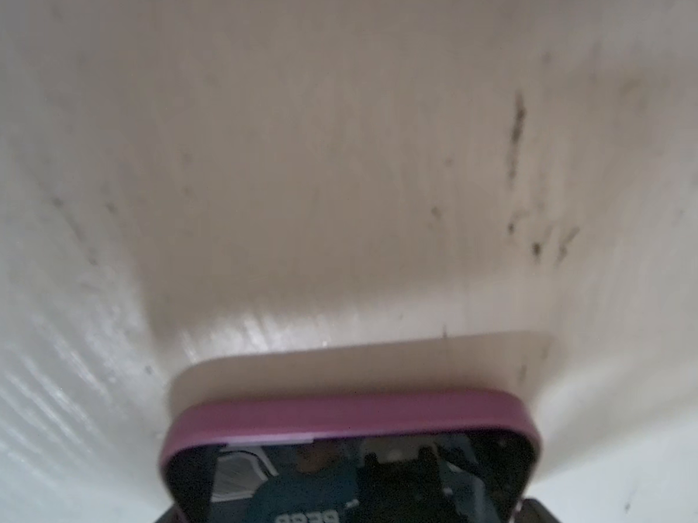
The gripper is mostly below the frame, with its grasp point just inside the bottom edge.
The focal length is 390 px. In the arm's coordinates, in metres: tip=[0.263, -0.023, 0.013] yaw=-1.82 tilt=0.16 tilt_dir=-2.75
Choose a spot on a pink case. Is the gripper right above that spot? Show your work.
Pink case: pixel (346, 419)
Where the gripper would land: (353, 520)
Offset right in the picture ≈ -0.002 m
Offset up in the picture ≈ 0.040 m
Picture right, in the arm's axes = (cos(yaw), sin(yaw)) = (cos(-1.82), sin(-1.82)) = (-0.247, -0.969)
Picture up, in the arm's axes = (-sin(yaw), cos(yaw)) = (0.969, -0.247)
Move = offset right · picture right + offset up · picture up = -0.002 · (-0.247, -0.969) + 0.040 · (0.969, -0.247) = (0.039, -0.008) m
Goal = tip + move = (0.263, -0.023) + (0.039, -0.008) = (0.302, -0.031) m
Length of the move = √(0.039² + (-0.008)²) = 0.040 m
Lined up (within 0.02 m)? 0.040 ≥ 0.02, so no
